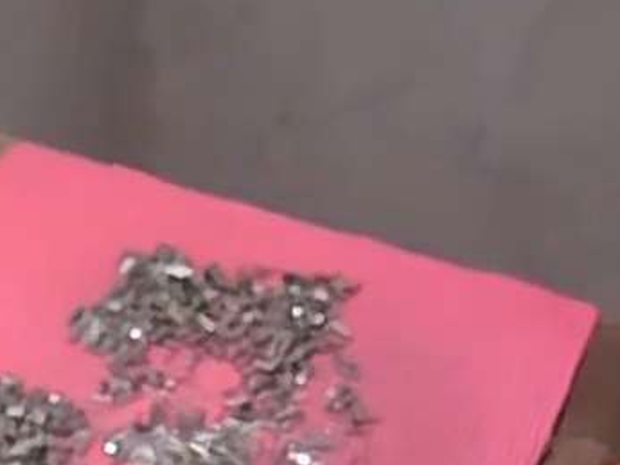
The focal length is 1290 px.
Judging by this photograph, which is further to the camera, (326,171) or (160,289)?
(326,171)

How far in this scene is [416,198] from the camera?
5.711ft

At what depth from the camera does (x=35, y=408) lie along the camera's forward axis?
46.2 centimetres

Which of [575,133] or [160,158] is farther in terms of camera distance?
[160,158]

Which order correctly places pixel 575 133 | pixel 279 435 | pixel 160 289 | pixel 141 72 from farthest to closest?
1. pixel 141 72
2. pixel 575 133
3. pixel 160 289
4. pixel 279 435

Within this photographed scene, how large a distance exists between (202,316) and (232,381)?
0.037 m

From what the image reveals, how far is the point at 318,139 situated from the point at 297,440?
1.163 m

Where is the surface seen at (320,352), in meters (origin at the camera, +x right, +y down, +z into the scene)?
(0.004, 0.046, 0.492)

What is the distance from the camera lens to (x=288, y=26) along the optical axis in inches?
56.47

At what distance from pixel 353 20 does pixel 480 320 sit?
3.023 ft

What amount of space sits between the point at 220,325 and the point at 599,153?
78.6cm

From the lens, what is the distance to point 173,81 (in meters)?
1.499

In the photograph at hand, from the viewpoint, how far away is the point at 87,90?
146.8 cm

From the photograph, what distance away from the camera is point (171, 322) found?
1.650ft

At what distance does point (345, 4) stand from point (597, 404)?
0.957m

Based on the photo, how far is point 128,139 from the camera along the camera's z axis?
5.123 feet

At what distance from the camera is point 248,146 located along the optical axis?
1.644m

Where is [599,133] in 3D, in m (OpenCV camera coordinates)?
(0.259, -0.088, 1.197)

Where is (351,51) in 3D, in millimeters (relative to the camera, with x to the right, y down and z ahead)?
(44, -201, 1454)

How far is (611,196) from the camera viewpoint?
1283mm

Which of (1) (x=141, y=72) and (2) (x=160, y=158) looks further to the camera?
(2) (x=160, y=158)

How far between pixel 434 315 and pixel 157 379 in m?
0.118

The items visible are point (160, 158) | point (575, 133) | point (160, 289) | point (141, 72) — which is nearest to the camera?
point (160, 289)
